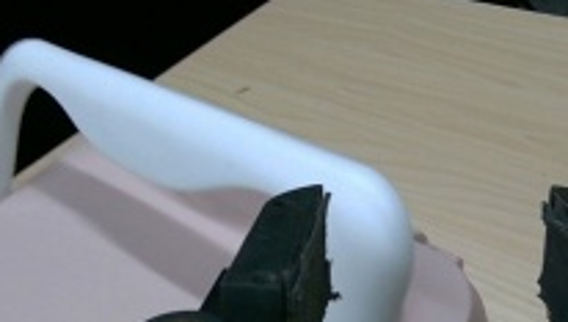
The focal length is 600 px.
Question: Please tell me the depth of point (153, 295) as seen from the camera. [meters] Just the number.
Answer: 0.218

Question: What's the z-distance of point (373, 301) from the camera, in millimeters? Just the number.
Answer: 131

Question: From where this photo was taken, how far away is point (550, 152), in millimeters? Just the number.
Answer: 405

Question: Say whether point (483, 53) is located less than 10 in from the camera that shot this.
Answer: no

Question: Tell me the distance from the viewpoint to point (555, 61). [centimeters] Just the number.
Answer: 48.4

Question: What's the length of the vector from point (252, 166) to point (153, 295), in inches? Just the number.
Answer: 3.0

